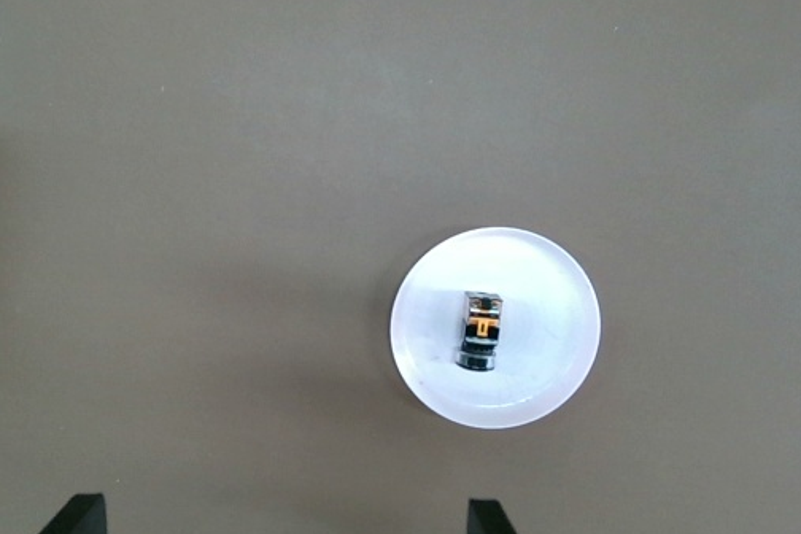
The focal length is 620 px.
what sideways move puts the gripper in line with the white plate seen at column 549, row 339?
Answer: right: 21.2 cm
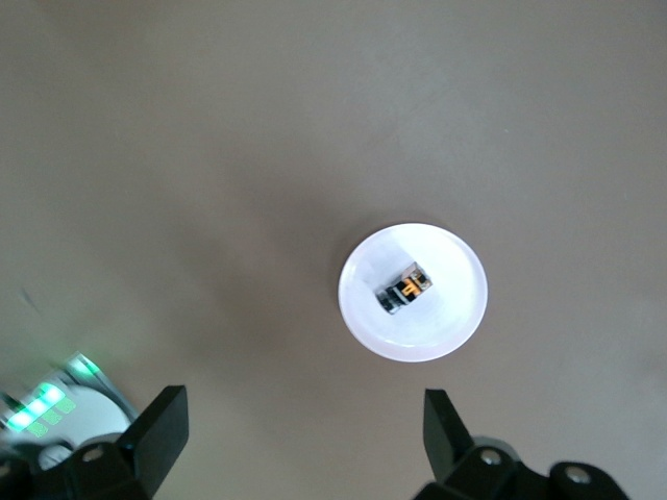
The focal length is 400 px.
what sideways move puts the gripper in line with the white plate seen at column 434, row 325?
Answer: right: 14.3 cm
